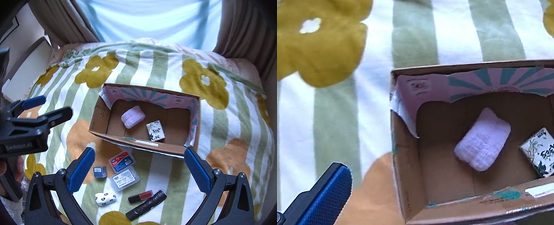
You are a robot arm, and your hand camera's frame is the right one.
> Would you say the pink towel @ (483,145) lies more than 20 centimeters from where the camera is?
Yes
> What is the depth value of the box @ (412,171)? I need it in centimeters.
30.2 centimeters
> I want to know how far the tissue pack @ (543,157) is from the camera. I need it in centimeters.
31.4 centimeters
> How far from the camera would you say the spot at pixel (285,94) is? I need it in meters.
0.382 meters
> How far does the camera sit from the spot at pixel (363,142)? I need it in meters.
0.350 meters
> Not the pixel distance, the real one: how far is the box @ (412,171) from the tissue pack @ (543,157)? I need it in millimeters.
183 millimeters
